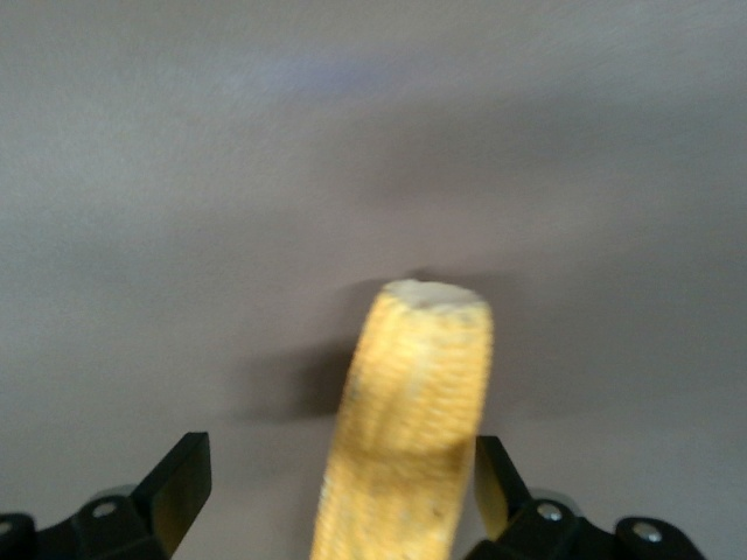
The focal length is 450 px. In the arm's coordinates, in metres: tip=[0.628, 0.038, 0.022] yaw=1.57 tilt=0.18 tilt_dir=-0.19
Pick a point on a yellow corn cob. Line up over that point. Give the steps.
Yellow corn cob: pixel (411, 408)
Spot straight below the gripper: (346, 446)
Gap right in the image ≈ 0.022 m
Gap up in the image ≈ 0.029 m
Image right, in the arm's axes = (cos(yaw), sin(yaw)) = (cos(1.57), sin(1.57)) = (0.001, 1.000)
Image up, in the arm's axes = (-sin(yaw), cos(yaw)) = (-1.000, 0.001)
Move = gap right × image right + gap up × image up = 0.022 × (0.001, 1.000) + 0.029 × (-1.000, 0.001) = (-0.029, 0.022) m
Target = tip + move = (0.628, 0.038) + (-0.029, 0.022) = (0.599, 0.060) m
Length of the move = √((-0.029)² + 0.022²) = 0.036 m
Lined up before moving (within 0.02 m)? 0.036 ≥ 0.02, so no
